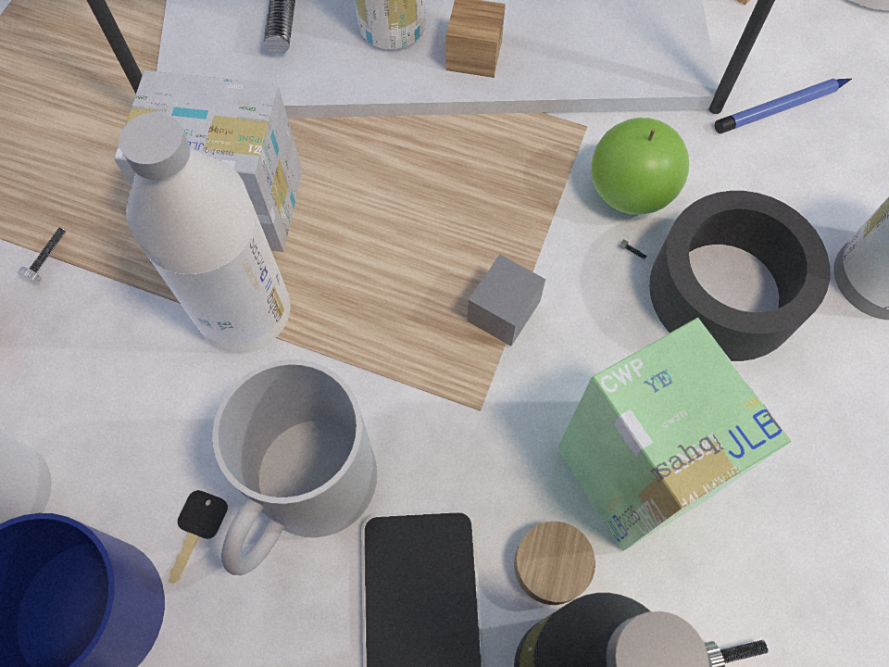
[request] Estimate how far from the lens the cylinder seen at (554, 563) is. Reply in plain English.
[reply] Around 0.479 m.
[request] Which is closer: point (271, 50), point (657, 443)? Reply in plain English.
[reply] Closer: point (657, 443)
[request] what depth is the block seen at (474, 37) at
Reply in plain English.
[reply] Approximately 0.593 m.
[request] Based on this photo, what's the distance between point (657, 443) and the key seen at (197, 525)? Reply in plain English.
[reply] approx 0.288 m
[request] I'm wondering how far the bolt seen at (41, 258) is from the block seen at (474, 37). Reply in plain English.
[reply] Looks like 0.346 m.
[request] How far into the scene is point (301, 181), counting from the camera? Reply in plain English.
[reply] I'd say 0.606 m.
